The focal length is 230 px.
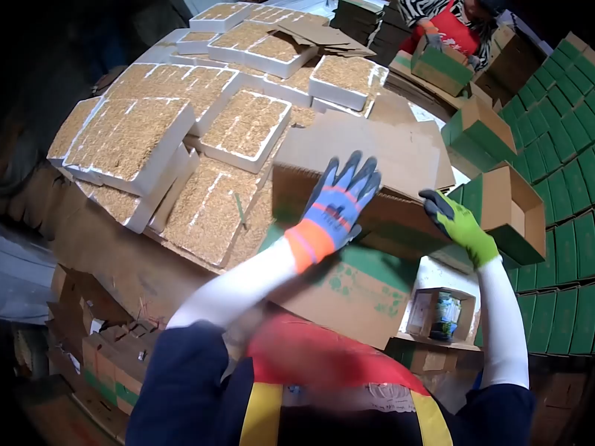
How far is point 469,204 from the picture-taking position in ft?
1.584

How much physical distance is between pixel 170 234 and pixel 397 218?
1.855 ft

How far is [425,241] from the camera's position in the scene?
0.564 m

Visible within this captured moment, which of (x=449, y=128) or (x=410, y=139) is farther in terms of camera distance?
(x=449, y=128)

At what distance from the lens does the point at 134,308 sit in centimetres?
118.5

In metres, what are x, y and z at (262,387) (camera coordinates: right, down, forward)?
(-0.039, 0.163, 0.182)

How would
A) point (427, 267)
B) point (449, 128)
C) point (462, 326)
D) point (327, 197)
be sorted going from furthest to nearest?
point (449, 128) > point (427, 267) > point (462, 326) > point (327, 197)

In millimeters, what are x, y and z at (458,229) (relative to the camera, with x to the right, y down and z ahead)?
(264, 10, 307)

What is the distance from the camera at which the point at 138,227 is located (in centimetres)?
44.7

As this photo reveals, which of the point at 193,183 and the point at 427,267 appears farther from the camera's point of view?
the point at 427,267

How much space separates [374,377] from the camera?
7.87 inches

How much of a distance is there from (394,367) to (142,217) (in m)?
0.554

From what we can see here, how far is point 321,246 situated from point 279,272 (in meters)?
0.071

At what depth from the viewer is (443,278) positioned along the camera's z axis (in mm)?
648

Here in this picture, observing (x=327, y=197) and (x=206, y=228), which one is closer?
(x=327, y=197)

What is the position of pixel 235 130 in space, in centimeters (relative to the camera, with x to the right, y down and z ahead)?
(-17.6, -25.5, 57.9)

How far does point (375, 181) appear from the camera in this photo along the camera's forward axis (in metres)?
0.344

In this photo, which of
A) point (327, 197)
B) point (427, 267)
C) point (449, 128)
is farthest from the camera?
point (449, 128)

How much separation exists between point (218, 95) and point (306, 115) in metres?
0.298

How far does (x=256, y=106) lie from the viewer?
0.609 m

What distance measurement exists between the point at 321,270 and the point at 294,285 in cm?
8.1

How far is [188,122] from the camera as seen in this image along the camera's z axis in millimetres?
461

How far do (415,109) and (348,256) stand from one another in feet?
2.593
